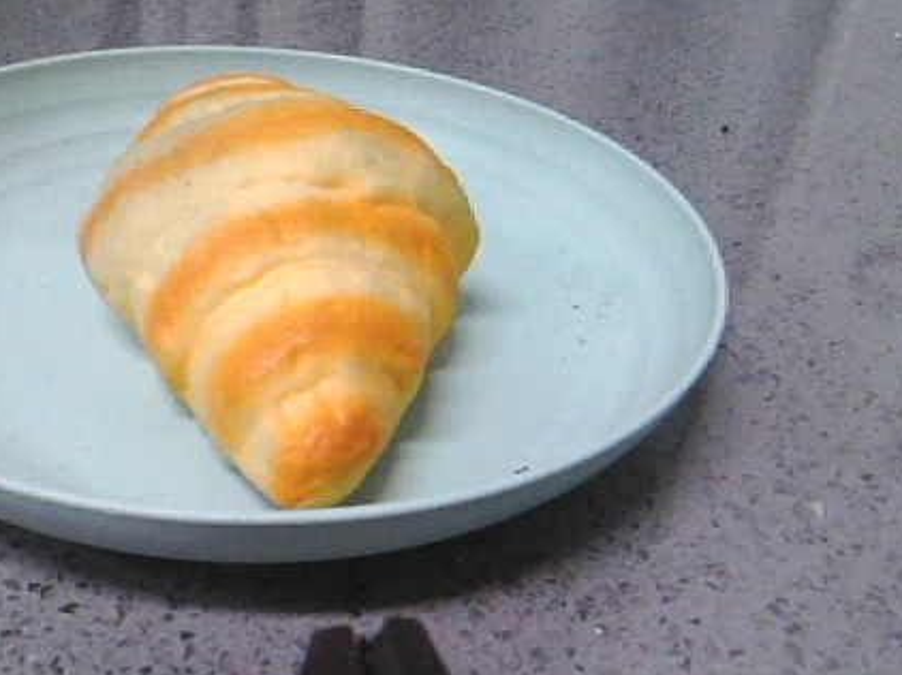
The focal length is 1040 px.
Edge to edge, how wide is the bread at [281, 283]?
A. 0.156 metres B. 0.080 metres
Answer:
B.
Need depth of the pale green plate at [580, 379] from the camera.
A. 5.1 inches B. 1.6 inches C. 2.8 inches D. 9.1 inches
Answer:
D.
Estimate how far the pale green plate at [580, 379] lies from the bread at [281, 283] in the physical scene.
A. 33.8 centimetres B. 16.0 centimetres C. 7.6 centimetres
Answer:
C.
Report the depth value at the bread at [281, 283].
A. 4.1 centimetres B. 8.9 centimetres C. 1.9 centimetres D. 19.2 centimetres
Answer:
D.
